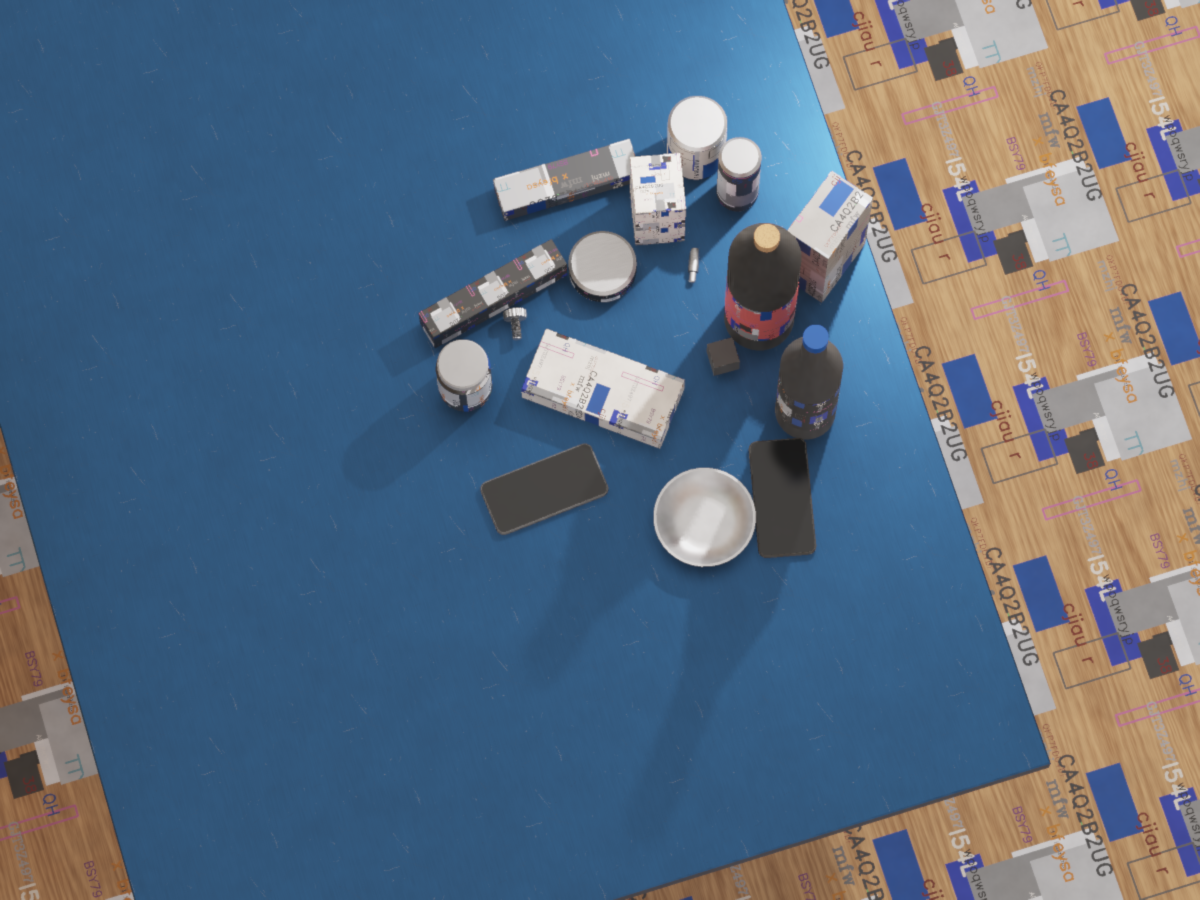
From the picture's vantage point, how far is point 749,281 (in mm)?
4904

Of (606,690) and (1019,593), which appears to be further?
(1019,593)

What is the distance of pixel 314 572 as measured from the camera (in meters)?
5.059

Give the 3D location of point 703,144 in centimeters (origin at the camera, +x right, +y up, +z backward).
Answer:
(12.8, 37.9, -509.3)

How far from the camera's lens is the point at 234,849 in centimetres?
496.4

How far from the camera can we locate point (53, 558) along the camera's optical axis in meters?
5.066

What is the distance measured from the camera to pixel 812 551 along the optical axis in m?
5.054

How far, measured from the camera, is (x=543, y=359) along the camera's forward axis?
5094 mm

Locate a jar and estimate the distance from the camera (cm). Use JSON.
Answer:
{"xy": [464, 375], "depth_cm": 502.6}

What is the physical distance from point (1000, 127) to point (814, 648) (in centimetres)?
115.4

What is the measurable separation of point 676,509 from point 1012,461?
832mm

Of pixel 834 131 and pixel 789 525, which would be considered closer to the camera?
pixel 789 525

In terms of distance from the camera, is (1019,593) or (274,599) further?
(1019,593)

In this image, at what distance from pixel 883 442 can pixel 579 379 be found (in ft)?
1.266

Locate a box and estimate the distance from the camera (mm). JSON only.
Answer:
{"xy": [493, 293], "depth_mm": 5109}

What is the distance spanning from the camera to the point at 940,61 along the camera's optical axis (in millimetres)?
5914

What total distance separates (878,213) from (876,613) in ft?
3.199

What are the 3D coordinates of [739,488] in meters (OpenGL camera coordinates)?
(0.172, -0.047, -5.061)

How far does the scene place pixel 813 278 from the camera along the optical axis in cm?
508.7
